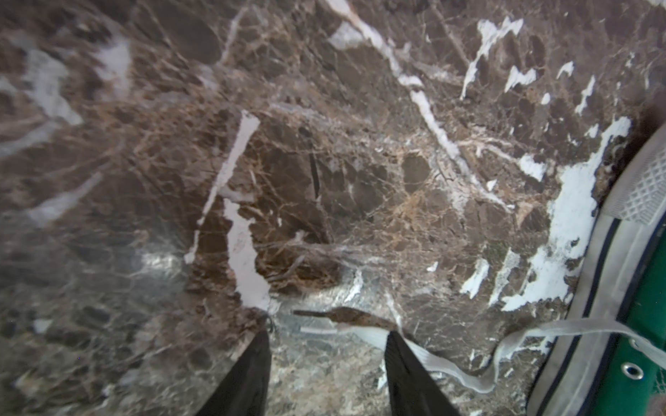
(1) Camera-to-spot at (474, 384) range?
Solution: 17.2 cm
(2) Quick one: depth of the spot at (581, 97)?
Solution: 14.2 cm
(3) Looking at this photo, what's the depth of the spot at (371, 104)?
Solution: 9.8 cm
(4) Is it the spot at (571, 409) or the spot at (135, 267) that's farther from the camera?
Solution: the spot at (571, 409)
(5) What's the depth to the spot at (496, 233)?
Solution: 14.3 cm
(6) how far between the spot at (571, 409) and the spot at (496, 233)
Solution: 14.7 cm
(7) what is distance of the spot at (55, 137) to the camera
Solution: 6.7 cm
